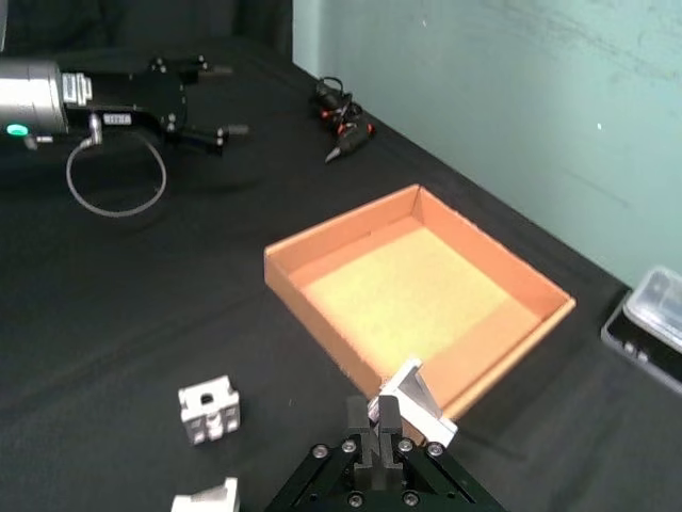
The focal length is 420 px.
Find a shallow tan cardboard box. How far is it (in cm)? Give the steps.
Position in the image: (396, 280)
Opposite edges: (343, 214), (499, 378)
Size in pixels = √((499 − 343)² + (378 − 214)²) = 226 px
Actual size ≈ 20.3 cm
Depth = focal length × actual size ÷ size in pixels = 420 × 20.3 ÷ 226 = 37.7 cm
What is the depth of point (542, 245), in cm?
49.0
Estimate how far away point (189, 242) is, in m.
0.413
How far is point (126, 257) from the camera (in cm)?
38.8
